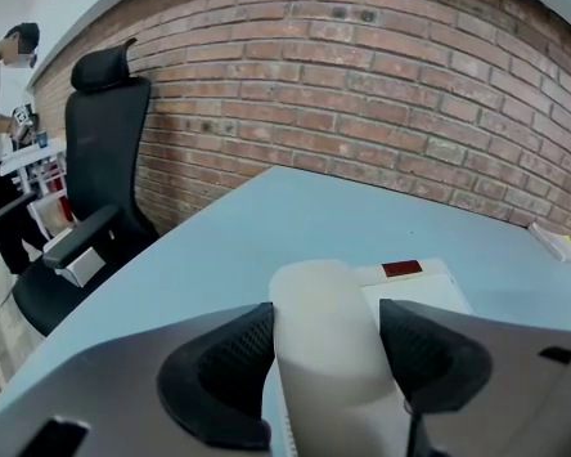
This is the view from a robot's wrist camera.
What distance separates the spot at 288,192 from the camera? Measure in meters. 0.428 m.
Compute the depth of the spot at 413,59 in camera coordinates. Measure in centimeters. 30.0 cm.
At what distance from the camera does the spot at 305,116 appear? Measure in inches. 18.8 in.
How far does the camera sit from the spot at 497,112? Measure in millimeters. 262 mm.
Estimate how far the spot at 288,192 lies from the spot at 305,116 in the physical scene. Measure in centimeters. 23.3 cm.
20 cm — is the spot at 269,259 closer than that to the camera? No.
